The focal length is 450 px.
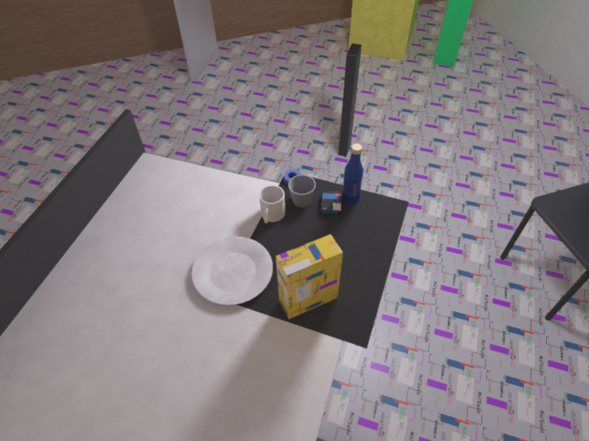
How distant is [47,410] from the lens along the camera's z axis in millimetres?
1119

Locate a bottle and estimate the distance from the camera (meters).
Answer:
(353,177), 1.428 meters

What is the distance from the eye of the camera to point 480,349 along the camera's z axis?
2.137 metres

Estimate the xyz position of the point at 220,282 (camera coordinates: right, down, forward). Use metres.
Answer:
(-0.220, 0.183, 1.341)

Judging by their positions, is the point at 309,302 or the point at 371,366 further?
the point at 371,366

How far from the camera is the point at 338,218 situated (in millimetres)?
1493

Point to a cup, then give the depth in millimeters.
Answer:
[302,187], 1544 millimeters

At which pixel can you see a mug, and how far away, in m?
(272, 209), 1.440 m

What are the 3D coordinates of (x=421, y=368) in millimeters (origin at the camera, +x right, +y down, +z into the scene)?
(584, 681, 2083)

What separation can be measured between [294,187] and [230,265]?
1.153ft

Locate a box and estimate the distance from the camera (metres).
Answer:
(331, 202), 1.503 metres

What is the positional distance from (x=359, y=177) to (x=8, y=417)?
115.0cm

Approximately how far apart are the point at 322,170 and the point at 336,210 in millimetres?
1451

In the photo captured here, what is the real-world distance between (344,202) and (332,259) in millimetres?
442

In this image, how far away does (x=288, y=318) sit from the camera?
126.0 centimetres

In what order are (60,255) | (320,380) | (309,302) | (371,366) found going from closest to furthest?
1. (320,380)
2. (309,302)
3. (60,255)
4. (371,366)

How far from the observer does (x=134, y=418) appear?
3.623 feet

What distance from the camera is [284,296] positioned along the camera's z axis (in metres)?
1.202

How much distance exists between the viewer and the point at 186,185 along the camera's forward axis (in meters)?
1.601

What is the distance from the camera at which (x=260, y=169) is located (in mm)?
2918
